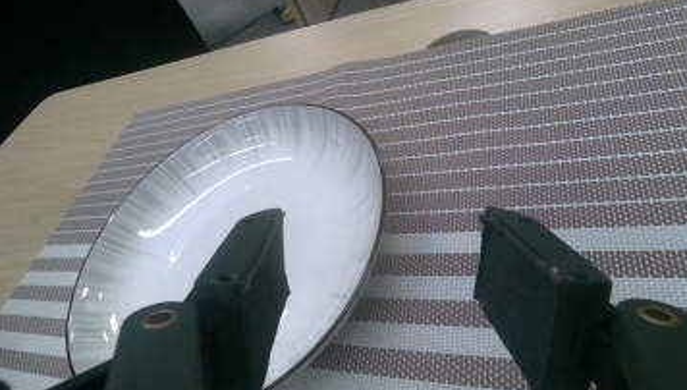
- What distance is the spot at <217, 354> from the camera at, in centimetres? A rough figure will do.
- Roughly 7 centimetres.
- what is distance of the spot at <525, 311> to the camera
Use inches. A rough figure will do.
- I'd say 3 inches.
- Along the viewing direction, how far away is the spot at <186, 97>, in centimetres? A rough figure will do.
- Around 40 centimetres.
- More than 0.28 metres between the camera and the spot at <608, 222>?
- No.
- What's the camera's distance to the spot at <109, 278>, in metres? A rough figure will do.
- Roughly 0.24 metres from the viewpoint.
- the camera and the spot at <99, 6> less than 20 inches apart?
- No.
